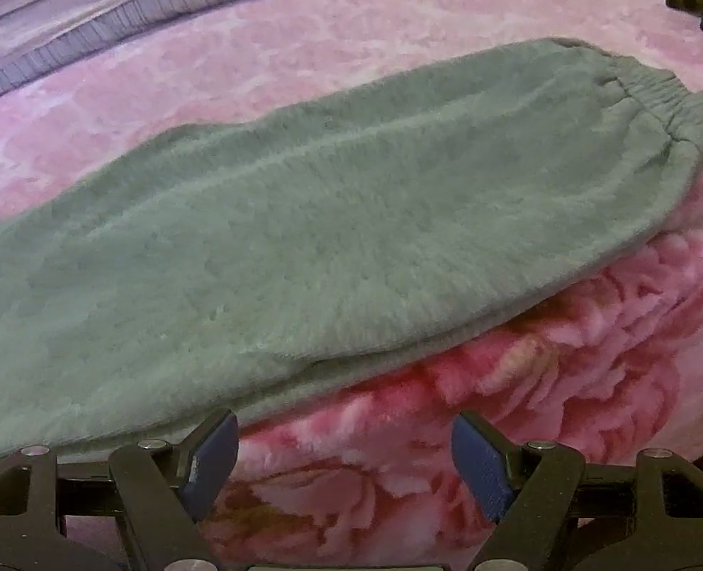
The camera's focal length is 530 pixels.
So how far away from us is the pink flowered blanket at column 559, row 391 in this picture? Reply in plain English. The pink flowered blanket at column 559, row 391 sits about 28.4 cm away.
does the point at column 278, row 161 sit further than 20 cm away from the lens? Yes
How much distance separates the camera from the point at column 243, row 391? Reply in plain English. The point at column 243, row 391 sits about 23.6 cm away.
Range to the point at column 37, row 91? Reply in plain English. I'd estimate 69.1 cm.
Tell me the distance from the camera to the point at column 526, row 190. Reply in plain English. Close to 28.1 cm.
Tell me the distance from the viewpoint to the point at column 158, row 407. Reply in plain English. The depth is 23.6 cm.
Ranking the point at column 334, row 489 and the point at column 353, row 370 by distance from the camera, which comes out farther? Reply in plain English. The point at column 334, row 489, it's more distant.
